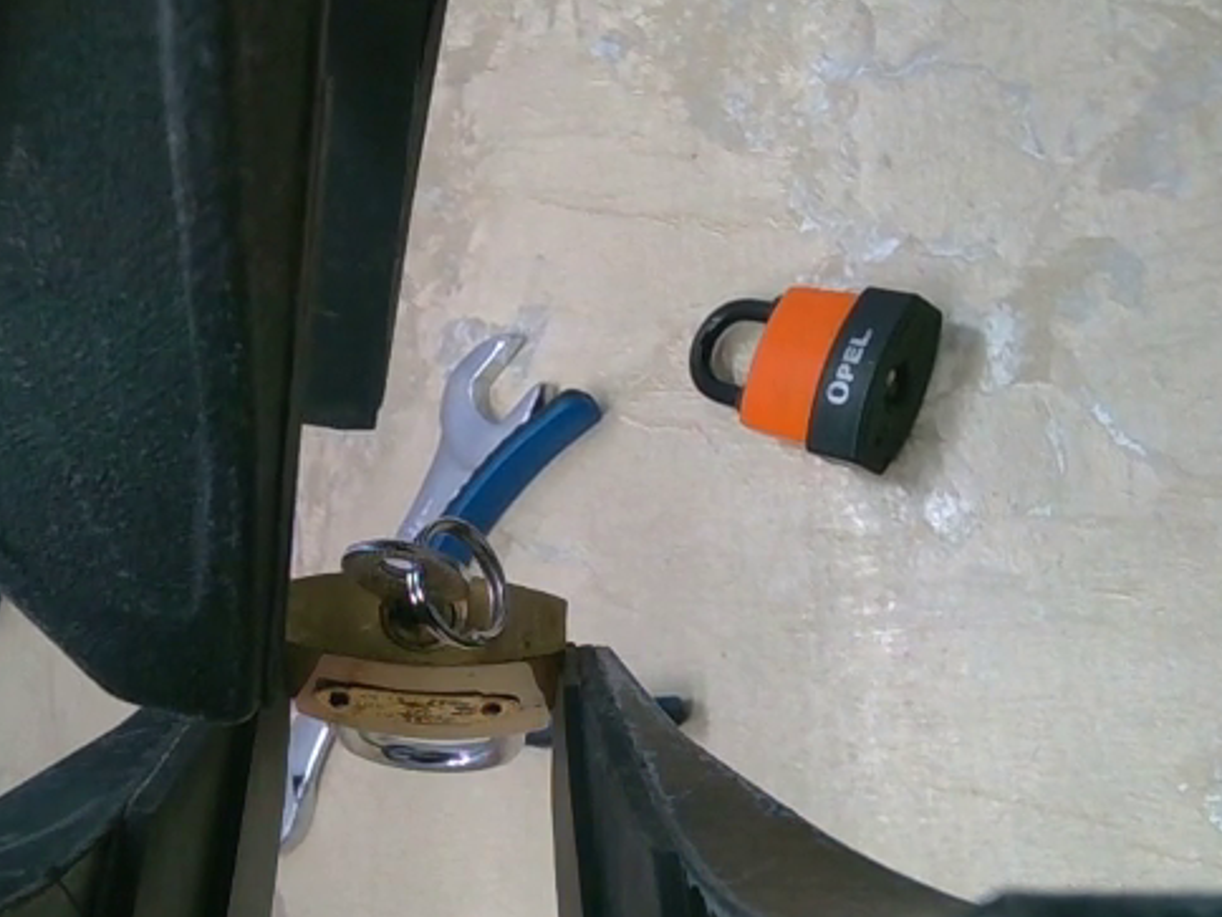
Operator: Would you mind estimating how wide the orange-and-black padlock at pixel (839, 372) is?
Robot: around 4.0cm
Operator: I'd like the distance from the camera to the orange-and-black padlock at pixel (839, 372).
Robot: around 27.7cm
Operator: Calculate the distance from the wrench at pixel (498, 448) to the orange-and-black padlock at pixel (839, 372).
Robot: around 12.7cm
